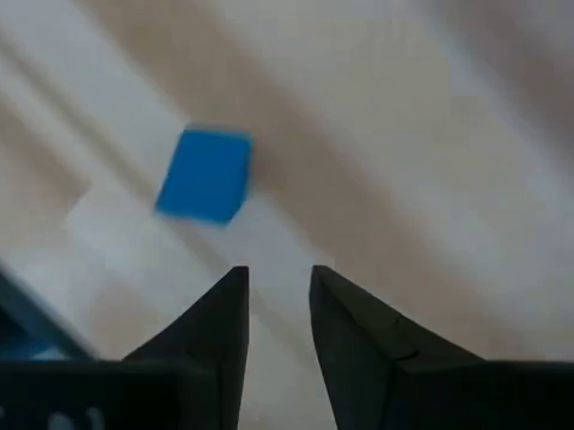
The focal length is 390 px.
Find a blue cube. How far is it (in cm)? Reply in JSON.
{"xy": [203, 195], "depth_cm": 14.4}
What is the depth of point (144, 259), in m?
0.200
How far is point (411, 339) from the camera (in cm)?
6.5
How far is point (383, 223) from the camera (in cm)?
16.1
